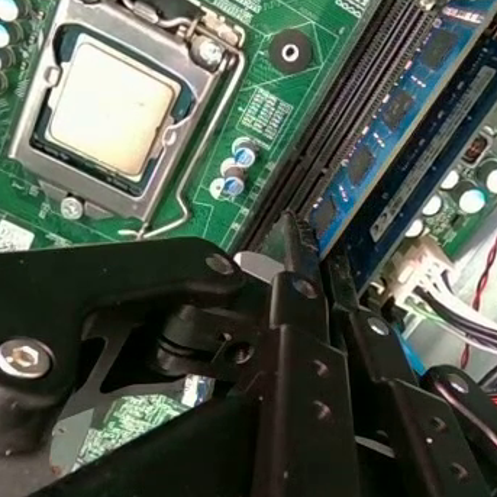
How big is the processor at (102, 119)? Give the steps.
Actual size ≈ 3.2 cm
Endpoints: (83, 158), (132, 60)
Size in pixels = √((132 - 83)² + (158 - 60)²) = 110 px
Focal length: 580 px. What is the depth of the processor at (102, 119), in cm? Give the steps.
Distance = focal length × actual size / size in pixels = 580 × 3.2 / 110 = 16.9 cm
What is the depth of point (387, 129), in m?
0.15
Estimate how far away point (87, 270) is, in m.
0.10
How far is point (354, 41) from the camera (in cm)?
15.8
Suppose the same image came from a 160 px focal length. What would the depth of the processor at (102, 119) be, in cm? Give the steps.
Distance = focal length × actual size / size in pixels = 160 × 3.2 / 110 = 4.7 cm
